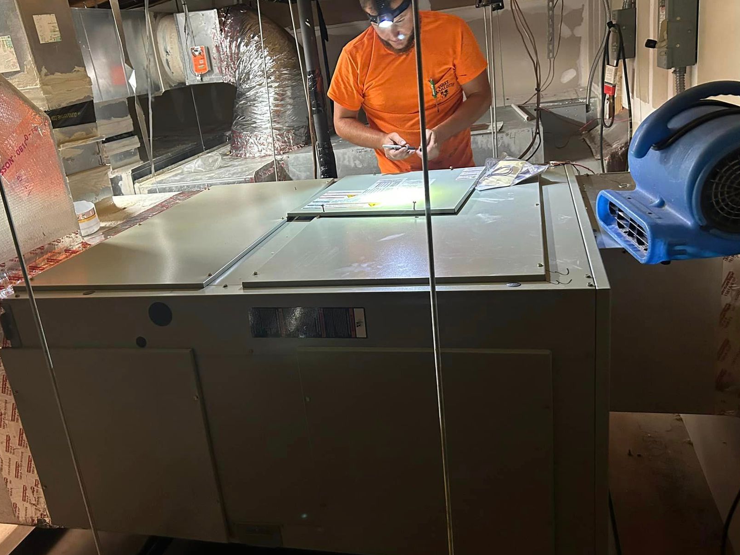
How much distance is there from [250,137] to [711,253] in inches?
121

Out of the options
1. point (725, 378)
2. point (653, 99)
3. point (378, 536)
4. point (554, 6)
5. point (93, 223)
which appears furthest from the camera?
point (554, 6)

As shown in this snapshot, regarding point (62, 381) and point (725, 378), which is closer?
point (62, 381)

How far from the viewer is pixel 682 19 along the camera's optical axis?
2.17 meters

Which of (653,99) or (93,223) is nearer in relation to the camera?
(93,223)

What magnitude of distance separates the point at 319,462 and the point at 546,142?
3.46 m

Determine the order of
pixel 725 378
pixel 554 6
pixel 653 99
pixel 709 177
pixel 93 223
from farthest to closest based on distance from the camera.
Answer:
pixel 554 6 → pixel 653 99 → pixel 93 223 → pixel 725 378 → pixel 709 177

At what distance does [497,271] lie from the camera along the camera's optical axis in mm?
855

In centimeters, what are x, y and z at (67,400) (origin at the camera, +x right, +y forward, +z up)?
(-54, 105, -22)

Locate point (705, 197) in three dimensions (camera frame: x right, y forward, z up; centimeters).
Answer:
(46, 84, 11)

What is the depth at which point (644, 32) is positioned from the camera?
305 cm

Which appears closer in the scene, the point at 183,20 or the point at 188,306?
the point at 188,306

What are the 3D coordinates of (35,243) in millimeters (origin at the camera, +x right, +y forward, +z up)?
(-739, 1295, 75)

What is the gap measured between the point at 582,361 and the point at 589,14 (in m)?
4.07

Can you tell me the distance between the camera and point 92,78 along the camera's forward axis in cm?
255

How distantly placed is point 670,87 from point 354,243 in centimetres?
206

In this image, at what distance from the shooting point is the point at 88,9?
254cm

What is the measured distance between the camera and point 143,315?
0.96m

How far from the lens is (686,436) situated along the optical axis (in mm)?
1716

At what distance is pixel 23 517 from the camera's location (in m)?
1.20

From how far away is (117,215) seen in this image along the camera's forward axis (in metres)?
1.69

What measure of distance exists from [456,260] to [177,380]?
1.61 feet

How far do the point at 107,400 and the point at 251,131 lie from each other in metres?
2.81
